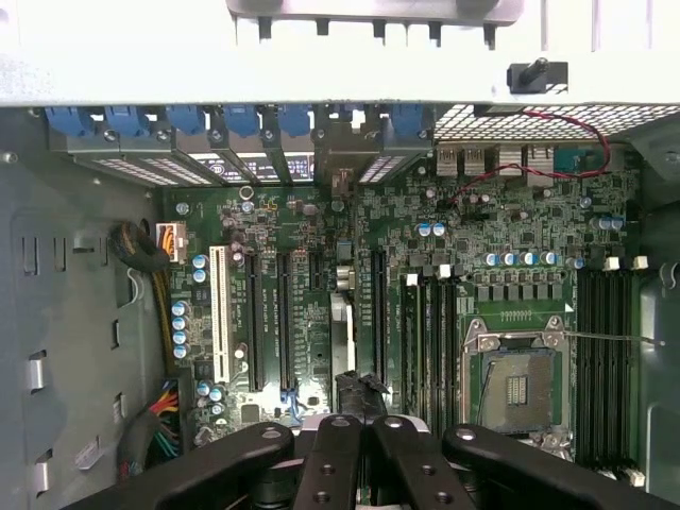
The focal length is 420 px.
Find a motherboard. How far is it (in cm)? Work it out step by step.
Position in the image: (454, 286)
Edge pixels: (174, 322), (631, 301)
Size in pixels = √((631 − 174)² + (322 − 301)²) = 457 px
Actual size ≈ 30.9 cm
Depth = focal length × actual size / size in pixels = 420 × 30.9 / 457 = 28.4 cm
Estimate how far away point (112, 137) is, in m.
0.16
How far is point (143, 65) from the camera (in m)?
0.12
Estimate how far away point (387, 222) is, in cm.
27.8
